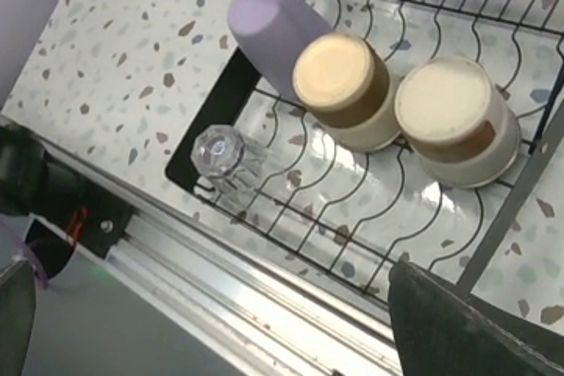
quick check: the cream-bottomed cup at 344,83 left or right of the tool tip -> right
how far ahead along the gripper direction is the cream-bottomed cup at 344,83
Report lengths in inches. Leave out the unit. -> 11.0
